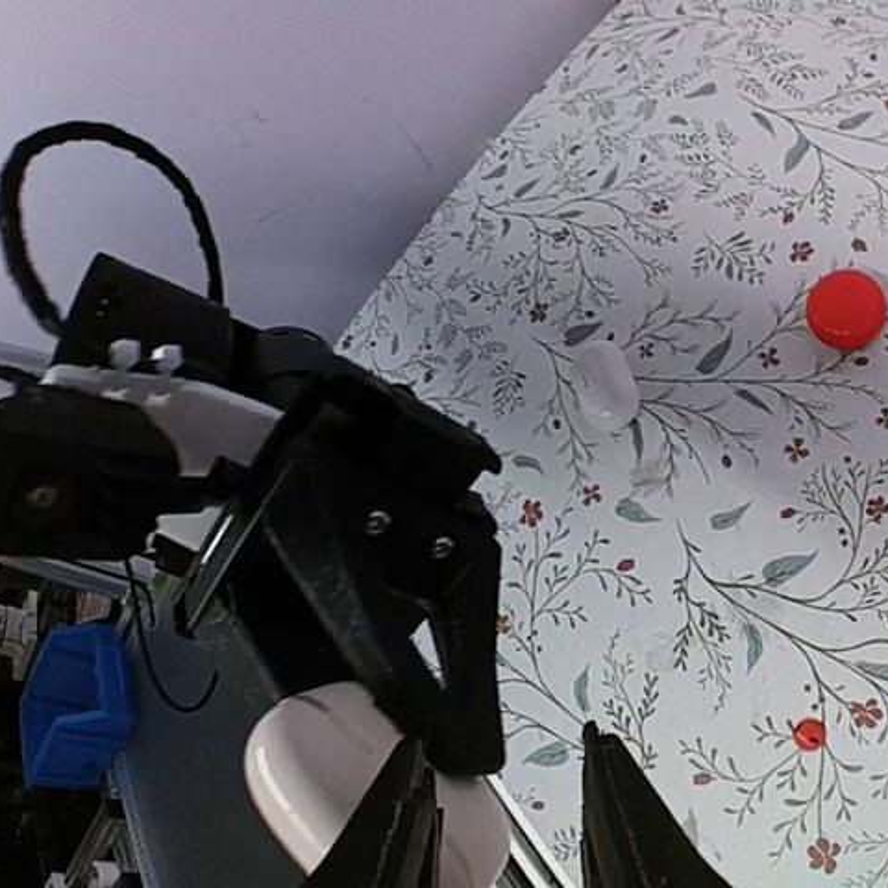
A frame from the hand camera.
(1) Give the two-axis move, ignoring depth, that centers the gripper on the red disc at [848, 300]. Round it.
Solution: right by 20 centimeters and up by 2 centimeters
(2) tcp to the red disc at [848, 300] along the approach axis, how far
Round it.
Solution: 25 centimeters
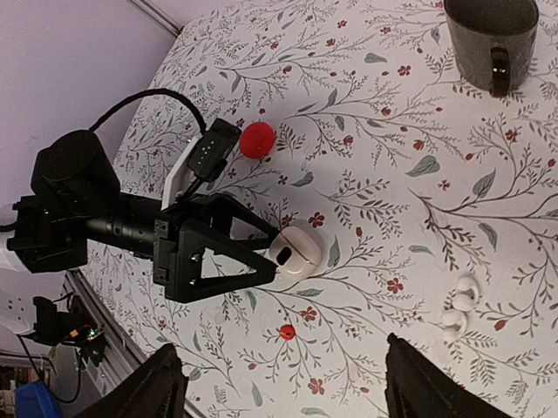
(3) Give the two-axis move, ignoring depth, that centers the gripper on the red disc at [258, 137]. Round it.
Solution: left by 3 centimeters and up by 1 centimeter
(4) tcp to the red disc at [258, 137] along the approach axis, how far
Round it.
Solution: 30 centimeters
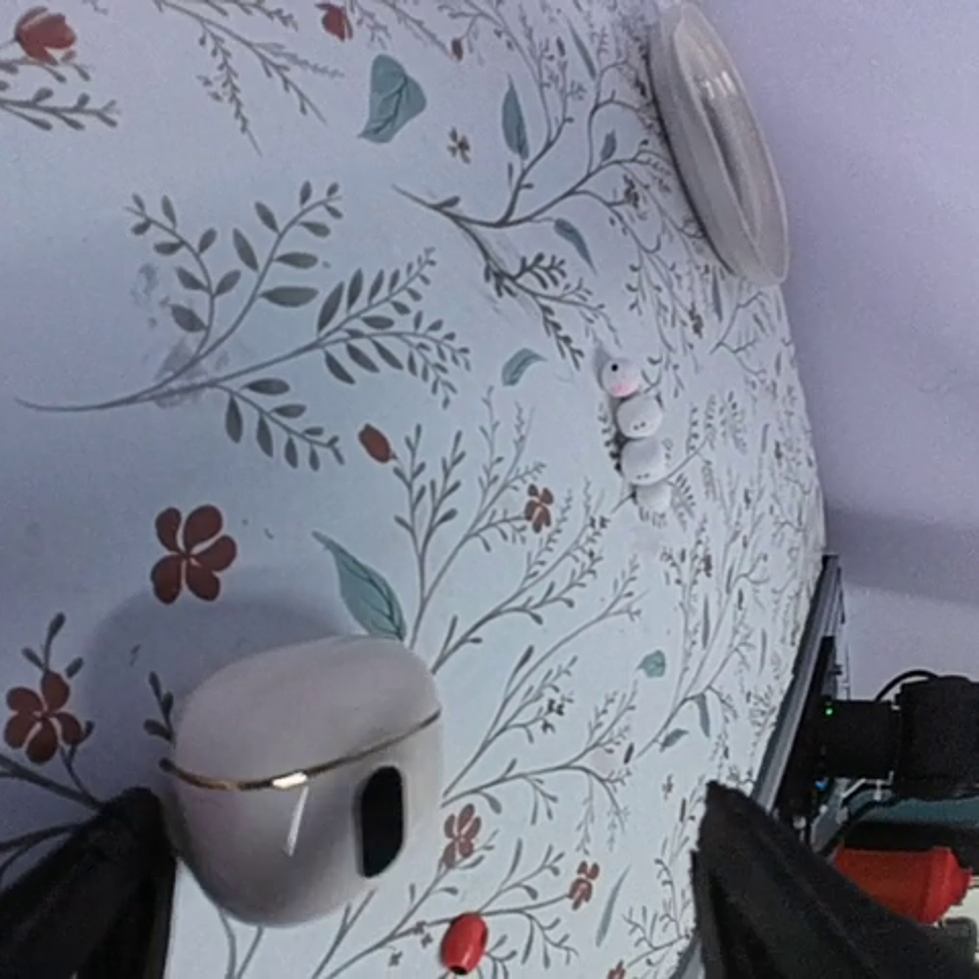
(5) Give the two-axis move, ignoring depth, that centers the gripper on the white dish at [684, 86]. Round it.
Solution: right by 13 centimeters and up by 14 centimeters
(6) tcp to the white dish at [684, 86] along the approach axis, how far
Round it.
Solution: 29 centimeters
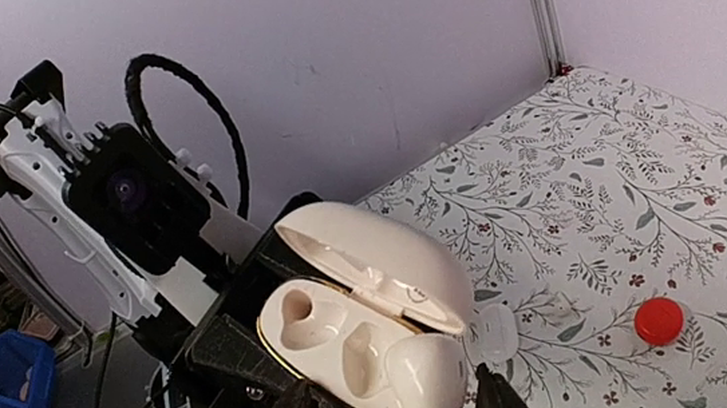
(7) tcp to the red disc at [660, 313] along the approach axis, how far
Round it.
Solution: 21 centimeters
